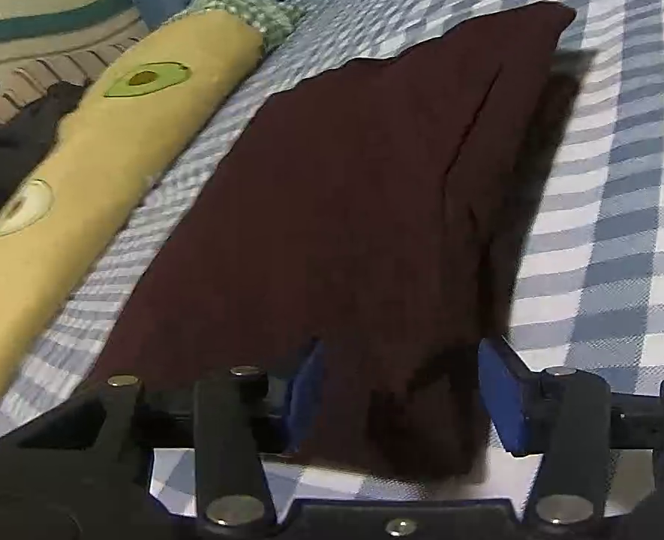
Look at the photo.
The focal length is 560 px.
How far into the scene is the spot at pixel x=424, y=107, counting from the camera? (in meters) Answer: About 0.319 m
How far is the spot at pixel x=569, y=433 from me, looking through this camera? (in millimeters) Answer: About 71 mm
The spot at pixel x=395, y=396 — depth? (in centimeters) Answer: About 16.5 cm
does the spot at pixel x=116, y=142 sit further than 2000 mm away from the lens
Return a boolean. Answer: False
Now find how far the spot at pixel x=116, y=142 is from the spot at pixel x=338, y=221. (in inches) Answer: About 23.4 in
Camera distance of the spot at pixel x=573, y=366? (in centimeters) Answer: About 17.8 cm
